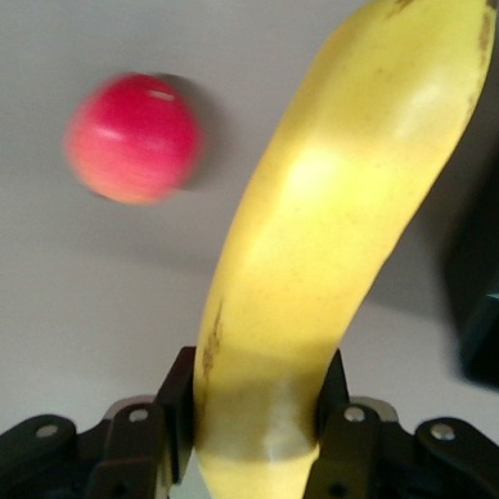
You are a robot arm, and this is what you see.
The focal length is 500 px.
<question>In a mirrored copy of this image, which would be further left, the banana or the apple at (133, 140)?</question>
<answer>the banana</answer>
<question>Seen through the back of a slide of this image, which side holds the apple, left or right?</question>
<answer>right</answer>
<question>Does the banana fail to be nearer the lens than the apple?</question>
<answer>no</answer>
